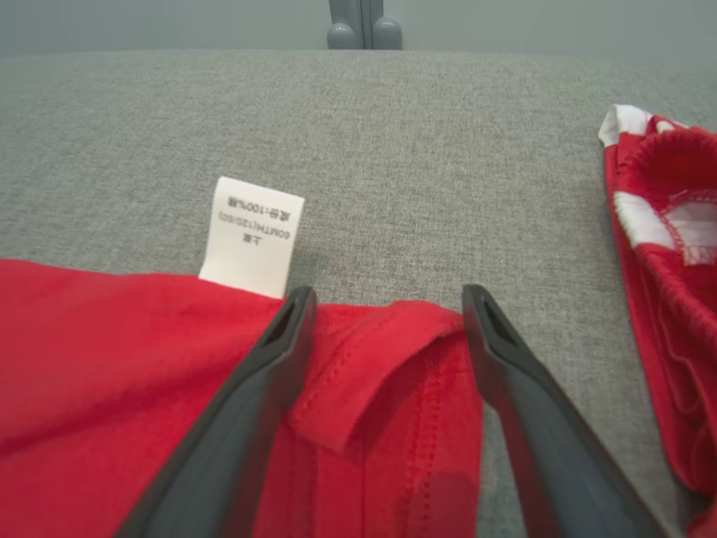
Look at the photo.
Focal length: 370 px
What width must the gripper clear to close on the white care label? No need to be exact. Tell me briefly. 25 millimeters or so.
Can you measure the white care label seen at (256,213) to the garment seen at (63,364)? No need to be exact. Tell me briefly. ~69 millimeters
Could you estimate how far the white care label is from the camera? No need to be exact. Tell me briefly. Close to 102 millimeters.
